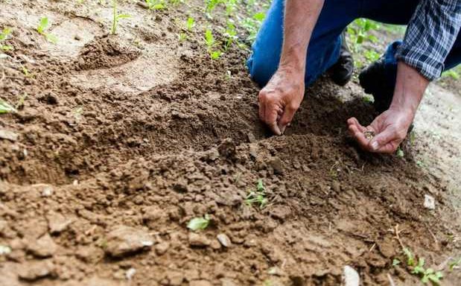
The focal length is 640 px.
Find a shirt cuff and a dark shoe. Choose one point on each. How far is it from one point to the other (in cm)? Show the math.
Shirt cuff: pixel (420, 61), depth: about 143.7 cm
Dark shoe: pixel (380, 84), depth: about 163.2 cm
Offset across the image: about 5.6 cm
Depth offset = 163.2 - 143.7 = 19.5 cm
Straight-line distance = sqrt(offset across the image^2 + depth offset^2) = sqrt(5.6^2 + 19.5^2) = 20.3 cm
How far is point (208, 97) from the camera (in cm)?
142.8
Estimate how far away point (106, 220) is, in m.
1.102
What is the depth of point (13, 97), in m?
1.218
